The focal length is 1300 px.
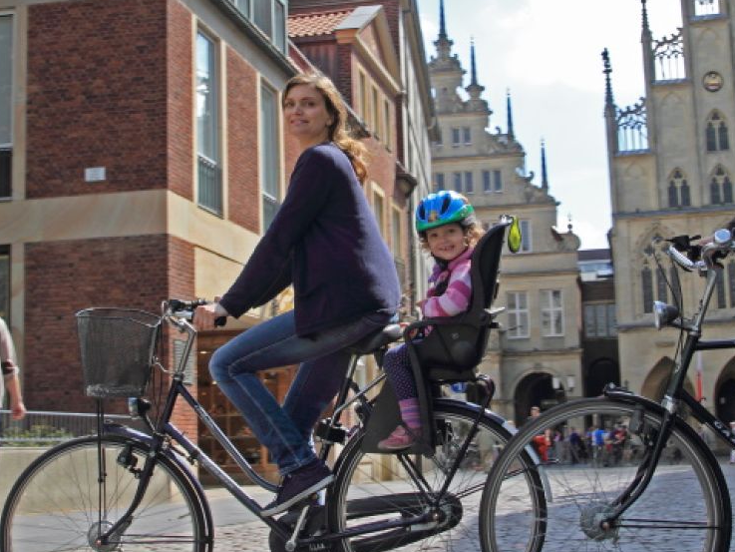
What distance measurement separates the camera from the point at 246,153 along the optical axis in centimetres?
1988

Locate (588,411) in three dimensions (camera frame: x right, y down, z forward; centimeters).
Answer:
(69, 42, 403)

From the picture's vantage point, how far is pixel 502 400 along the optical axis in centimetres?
6461

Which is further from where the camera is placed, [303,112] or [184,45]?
[184,45]

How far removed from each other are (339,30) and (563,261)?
3848cm

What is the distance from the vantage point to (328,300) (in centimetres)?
452

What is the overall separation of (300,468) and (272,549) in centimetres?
28

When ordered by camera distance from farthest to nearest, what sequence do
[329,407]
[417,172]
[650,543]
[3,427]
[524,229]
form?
1. [524,229]
2. [417,172]
3. [3,427]
4. [329,407]
5. [650,543]

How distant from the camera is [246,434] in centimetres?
750

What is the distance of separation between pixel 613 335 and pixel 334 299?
65.3m

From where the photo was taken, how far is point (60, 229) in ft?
54.5

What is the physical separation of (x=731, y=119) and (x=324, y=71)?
127 feet

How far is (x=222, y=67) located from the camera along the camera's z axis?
61.7 ft

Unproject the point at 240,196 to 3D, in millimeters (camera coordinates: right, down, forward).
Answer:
(-1896, -1197, 19508)

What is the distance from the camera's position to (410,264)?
3530cm

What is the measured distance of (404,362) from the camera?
14.4 feet

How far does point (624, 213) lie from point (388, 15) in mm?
31653

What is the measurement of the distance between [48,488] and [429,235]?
1673 mm

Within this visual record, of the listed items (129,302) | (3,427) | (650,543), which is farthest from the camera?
(129,302)

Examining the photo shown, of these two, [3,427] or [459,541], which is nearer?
[459,541]

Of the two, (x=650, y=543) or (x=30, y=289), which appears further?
(x=30, y=289)

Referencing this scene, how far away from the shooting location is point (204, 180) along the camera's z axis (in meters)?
18.0

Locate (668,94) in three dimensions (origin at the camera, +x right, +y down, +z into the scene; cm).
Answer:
(1454, -876, 6240)
